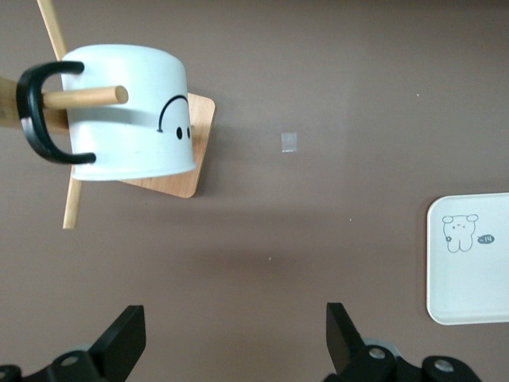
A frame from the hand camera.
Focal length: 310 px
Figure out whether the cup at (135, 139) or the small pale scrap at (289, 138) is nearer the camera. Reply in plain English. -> For the small pale scrap at (289, 138) versus the cup at (135, 139), closer to the camera is the cup.
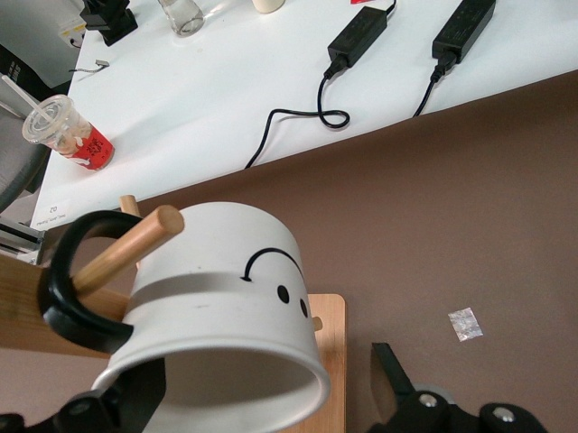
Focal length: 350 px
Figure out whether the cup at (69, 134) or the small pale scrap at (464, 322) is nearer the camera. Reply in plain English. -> For the small pale scrap at (464, 322) versus the cup at (69, 134), closer to the camera is the small pale scrap.
